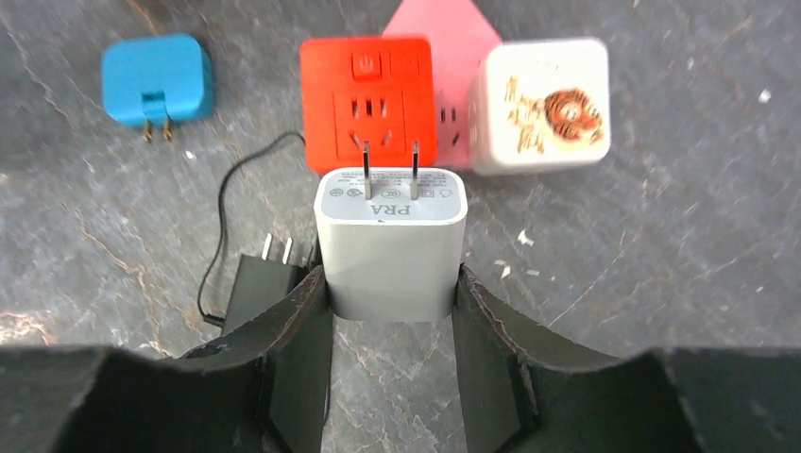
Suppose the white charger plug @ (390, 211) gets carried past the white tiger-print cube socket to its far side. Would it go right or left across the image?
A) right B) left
A
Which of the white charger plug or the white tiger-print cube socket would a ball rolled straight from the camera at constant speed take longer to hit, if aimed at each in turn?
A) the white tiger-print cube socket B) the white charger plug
A
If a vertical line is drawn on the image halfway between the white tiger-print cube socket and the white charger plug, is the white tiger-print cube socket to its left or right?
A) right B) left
A
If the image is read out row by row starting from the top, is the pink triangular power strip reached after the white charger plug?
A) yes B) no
B
